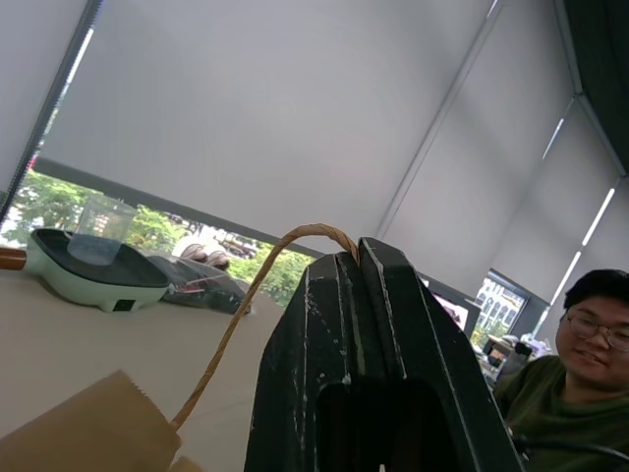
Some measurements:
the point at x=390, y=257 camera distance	8 cm
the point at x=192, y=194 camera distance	99 cm
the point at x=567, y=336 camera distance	86 cm
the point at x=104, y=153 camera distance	80 cm
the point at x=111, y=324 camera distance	51 cm
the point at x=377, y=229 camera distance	162 cm
